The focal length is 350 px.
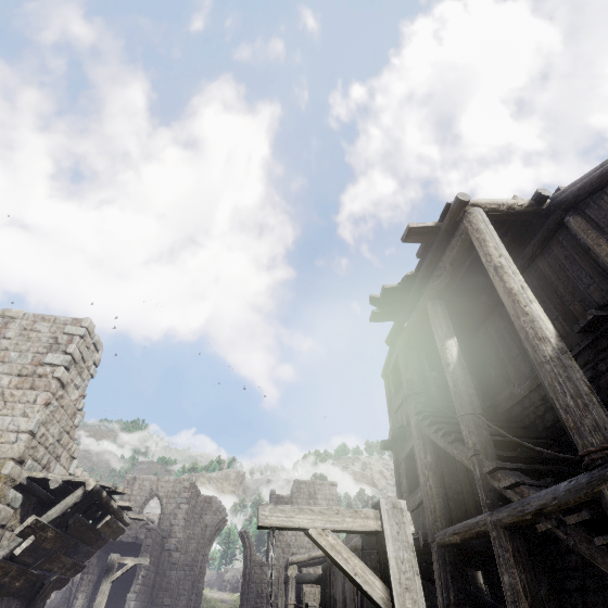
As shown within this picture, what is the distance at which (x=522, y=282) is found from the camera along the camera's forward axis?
5785mm

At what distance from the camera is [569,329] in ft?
23.8

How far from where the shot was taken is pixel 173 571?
25892 millimetres

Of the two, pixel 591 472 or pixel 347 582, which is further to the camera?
pixel 347 582

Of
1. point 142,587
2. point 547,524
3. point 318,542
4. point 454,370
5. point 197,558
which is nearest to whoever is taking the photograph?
point 318,542

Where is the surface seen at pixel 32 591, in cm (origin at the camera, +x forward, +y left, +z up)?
(986, 812, -858)

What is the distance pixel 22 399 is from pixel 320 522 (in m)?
10.5

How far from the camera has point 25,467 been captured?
919 cm

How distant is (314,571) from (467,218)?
101 feet

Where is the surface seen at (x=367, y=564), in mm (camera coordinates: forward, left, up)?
(10763, -1970, -8152)

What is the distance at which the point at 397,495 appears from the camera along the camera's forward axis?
9782 mm

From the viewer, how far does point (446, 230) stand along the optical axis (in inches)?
310

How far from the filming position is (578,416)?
13.7 feet

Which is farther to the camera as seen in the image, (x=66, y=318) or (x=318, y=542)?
(x=66, y=318)

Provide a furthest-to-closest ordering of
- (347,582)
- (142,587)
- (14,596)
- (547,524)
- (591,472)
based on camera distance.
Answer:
(142,587) → (347,582) → (14,596) → (547,524) → (591,472)

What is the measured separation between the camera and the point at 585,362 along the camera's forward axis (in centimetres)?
680

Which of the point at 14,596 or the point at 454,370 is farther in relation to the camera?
the point at 14,596

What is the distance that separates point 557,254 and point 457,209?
8.03 feet

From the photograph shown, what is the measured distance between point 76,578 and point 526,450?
65603mm

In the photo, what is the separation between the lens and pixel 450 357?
751 cm

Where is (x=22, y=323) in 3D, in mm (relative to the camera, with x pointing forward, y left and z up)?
(11350, 9522, -658)

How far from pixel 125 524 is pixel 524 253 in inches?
618

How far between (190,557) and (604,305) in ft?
106
